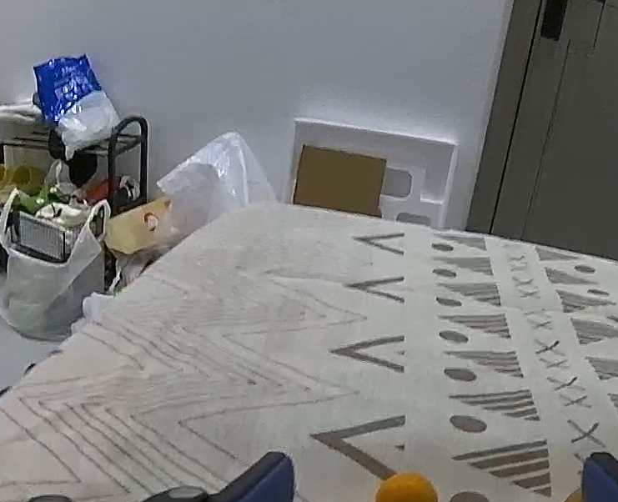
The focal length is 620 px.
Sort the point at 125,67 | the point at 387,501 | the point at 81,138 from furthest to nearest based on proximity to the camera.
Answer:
the point at 125,67 > the point at 81,138 > the point at 387,501

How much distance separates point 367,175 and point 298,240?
4.104ft

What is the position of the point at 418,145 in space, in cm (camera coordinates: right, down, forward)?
(29.6, -29.5, 169.1)

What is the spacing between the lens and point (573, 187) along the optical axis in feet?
5.392

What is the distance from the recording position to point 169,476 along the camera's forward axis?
0.830ft

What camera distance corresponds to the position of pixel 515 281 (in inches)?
18.11

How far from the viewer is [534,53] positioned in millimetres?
1548

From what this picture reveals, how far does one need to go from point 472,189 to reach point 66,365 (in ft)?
5.040

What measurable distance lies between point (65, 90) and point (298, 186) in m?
0.760

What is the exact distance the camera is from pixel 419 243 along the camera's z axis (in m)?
0.511

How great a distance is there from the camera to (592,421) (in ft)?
0.955

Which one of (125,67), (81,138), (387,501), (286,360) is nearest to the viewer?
(387,501)

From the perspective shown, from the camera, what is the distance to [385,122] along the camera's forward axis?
5.629ft

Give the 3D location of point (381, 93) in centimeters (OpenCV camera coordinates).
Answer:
(19.0, -43.9, 168.9)

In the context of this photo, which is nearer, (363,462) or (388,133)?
(363,462)

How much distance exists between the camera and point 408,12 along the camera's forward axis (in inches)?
62.71

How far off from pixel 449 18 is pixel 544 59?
279 mm

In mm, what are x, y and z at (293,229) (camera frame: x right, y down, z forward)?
(-13, -18, 518)

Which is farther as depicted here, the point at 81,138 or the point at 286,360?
the point at 81,138

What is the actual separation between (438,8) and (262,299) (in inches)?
55.12

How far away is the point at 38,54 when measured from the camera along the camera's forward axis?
6.114 ft

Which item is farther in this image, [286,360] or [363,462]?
[286,360]

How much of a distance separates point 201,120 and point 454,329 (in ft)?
5.148
